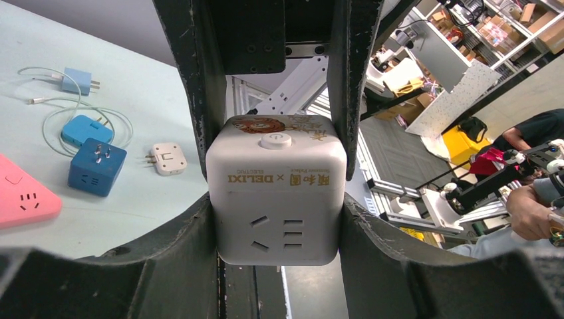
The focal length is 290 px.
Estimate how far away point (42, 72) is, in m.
0.530
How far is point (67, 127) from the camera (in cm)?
47.8
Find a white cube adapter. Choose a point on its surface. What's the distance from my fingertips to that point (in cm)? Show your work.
Where the fingertips would meet: at (281, 196), depth: about 14.9 cm
White cube adapter: at (277, 156), depth: about 11.0 cm
Ahead = object depth - fingertip depth = 11.0 - 14.9 = -3.9 cm
Right of the fingertips: about -0.1 cm
Down from the fingertips: about -2.0 cm
Straight-line distance = sqrt(ahead^2 + right^2 + down^2) = sqrt((-3.9)^2 + (-0.1)^2 + (-2.0)^2) = 4.4 cm
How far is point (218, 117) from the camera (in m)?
0.138
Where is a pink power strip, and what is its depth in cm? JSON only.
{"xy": [30, 204], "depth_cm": 37.7}
